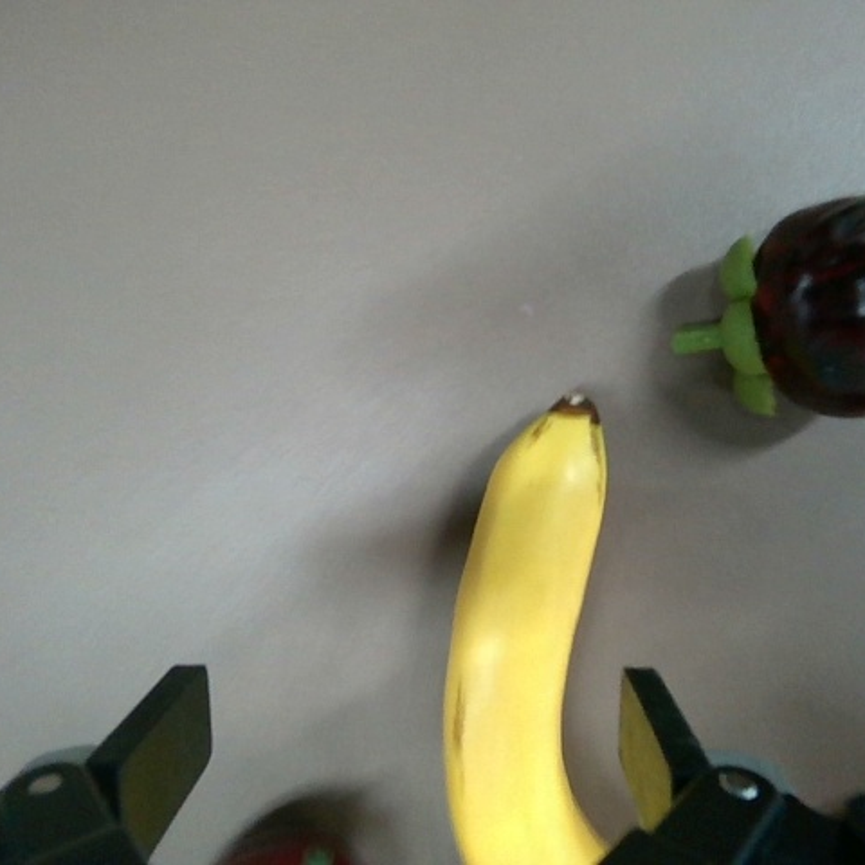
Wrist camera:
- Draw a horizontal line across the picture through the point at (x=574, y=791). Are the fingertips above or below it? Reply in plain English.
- In the picture, the fingertips are above the point at (x=574, y=791).
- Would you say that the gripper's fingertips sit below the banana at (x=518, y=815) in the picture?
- No.
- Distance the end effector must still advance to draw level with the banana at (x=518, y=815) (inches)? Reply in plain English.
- The along-axis distance from the fingertips to the banana at (x=518, y=815) works out to 1.3 in.
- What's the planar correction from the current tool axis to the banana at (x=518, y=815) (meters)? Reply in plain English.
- The in-plane displacement from the gripper axis to the banana at (x=518, y=815) amounts to 0.028 m right and 0.050 m down.
